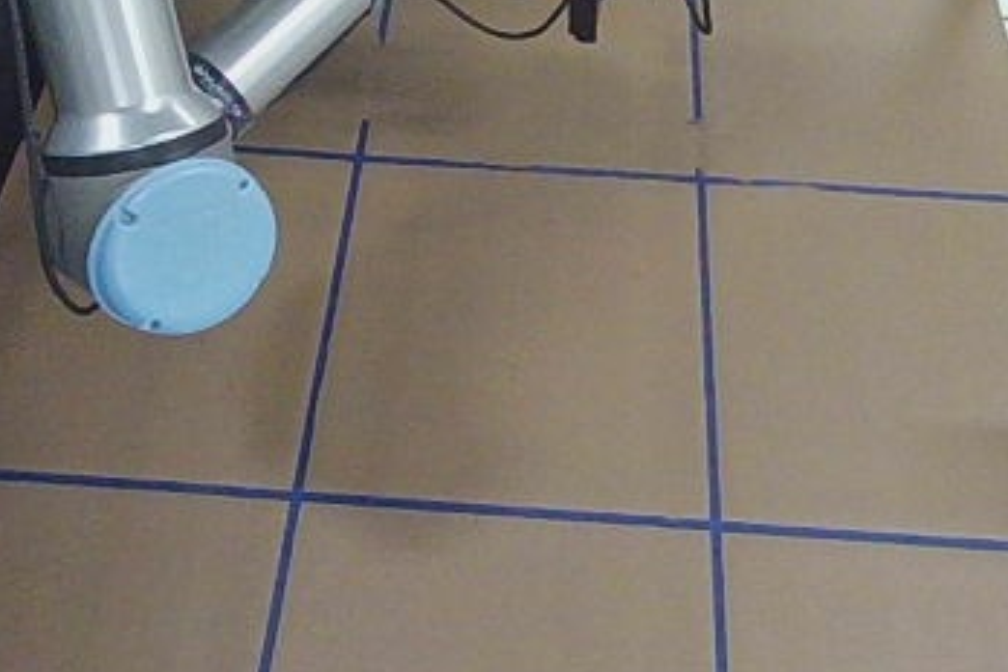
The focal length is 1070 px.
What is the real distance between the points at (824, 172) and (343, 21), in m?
0.63
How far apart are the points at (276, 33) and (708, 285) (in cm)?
55.6
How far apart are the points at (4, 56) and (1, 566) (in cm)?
70.6
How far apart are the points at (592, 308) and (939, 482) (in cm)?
37.7
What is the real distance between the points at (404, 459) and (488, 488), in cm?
8.6
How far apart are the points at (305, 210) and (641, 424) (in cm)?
44.3
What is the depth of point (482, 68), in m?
1.34
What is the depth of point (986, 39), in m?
1.36
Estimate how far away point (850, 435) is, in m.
1.06
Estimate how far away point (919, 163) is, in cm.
124.9
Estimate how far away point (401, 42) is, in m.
1.36
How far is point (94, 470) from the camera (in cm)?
103.5
